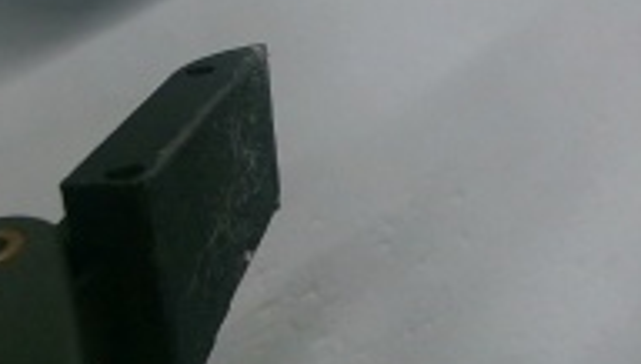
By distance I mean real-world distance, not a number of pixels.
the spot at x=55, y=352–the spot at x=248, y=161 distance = 42 millimeters
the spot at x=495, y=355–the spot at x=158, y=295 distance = 89 millimeters
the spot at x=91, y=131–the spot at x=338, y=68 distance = 55 millimeters
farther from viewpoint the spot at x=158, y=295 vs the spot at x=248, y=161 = The spot at x=248, y=161
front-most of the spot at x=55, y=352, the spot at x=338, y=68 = The spot at x=55, y=352
